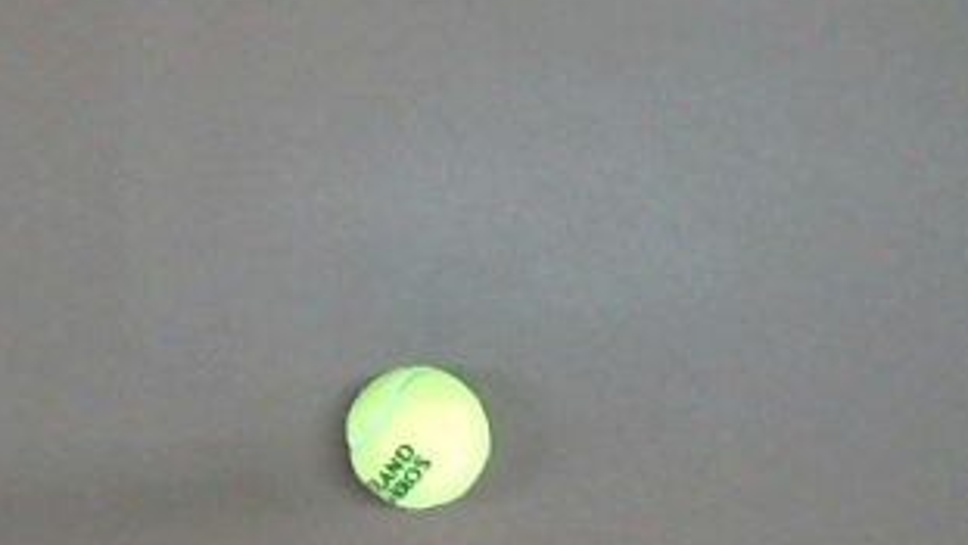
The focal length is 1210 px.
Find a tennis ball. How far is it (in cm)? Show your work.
Position in the image: (415, 428)
Edge pixels: (347, 439), (490, 439)
Size in the image = 490 - 347 = 143 px
Real size ≈ 6.7 cm
Depth = focal length · real size / size in the image = 1210 · 6.7 / 143 = 56.7 cm
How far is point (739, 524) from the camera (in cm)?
60.7
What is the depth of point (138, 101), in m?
0.603
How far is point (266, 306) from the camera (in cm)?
60.6
